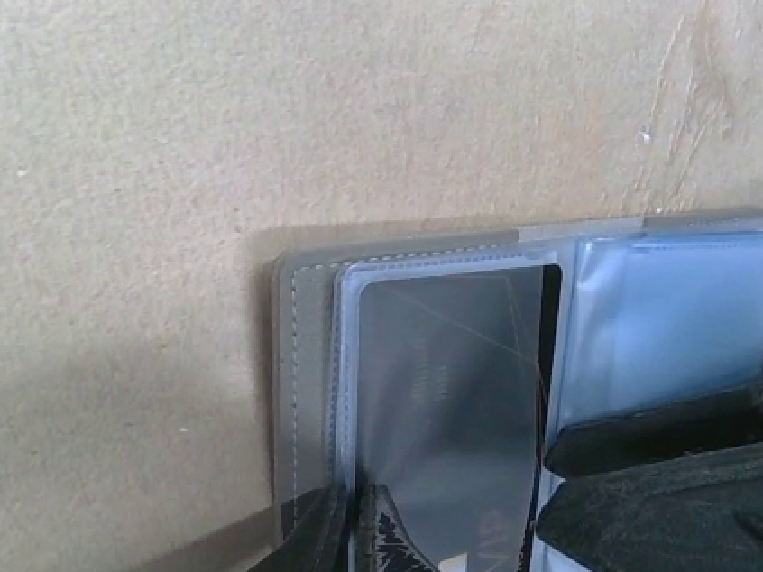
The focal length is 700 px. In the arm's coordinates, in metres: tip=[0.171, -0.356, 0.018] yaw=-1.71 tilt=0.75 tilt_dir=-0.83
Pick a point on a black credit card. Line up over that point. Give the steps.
Black credit card: at (453, 367)
Going straight down, the gripper lands at: (336, 487)
Error right in the image ≈ 0.026 m
Error up in the image ≈ 0.026 m
Image right, in the arm's axes = (cos(yaw), sin(yaw)) = (cos(-1.71), sin(-1.71)) = (-0.139, -0.990)
Image up, in the arm's axes = (-sin(yaw), cos(yaw)) = (0.990, -0.139)
Move = error right × image right + error up × image up = 0.026 × (-0.139, -0.990) + 0.026 × (0.990, -0.139) = (0.022, -0.029) m
New position = tip + move = (0.171, -0.356) + (0.022, -0.029) = (0.193, -0.385) m
Length of the move = √(0.022² + (-0.029)²) = 0.036 m
Lined up already (within 0.02 m)? 0.036 ≥ 0.02, so no
